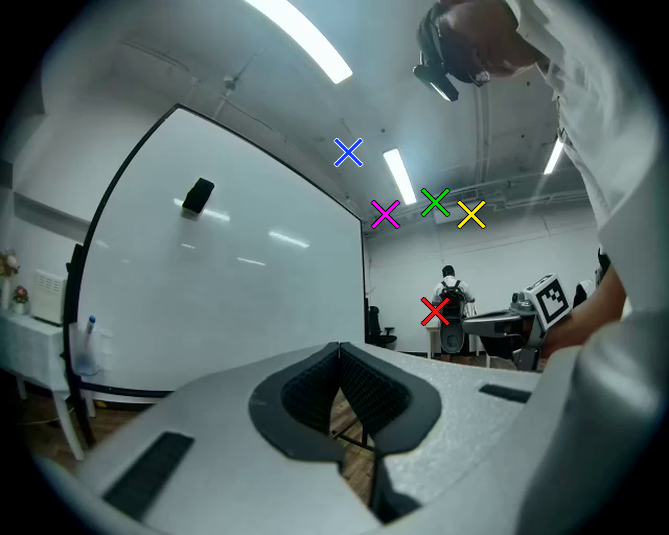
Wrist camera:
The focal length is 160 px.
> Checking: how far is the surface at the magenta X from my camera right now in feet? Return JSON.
{"answer_ft": 11.0}
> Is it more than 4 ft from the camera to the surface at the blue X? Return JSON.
{"answer": true}
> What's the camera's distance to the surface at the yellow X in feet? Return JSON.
{"answer_ft": 9.0}
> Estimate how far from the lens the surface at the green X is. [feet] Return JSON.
{"answer_ft": 9.1}
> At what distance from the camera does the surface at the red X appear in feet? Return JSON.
{"answer_ft": 10.1}
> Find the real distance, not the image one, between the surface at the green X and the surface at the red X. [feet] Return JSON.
{"answer_ft": 7.6}
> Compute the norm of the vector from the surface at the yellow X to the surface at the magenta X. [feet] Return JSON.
{"answer_ft": 6.5}
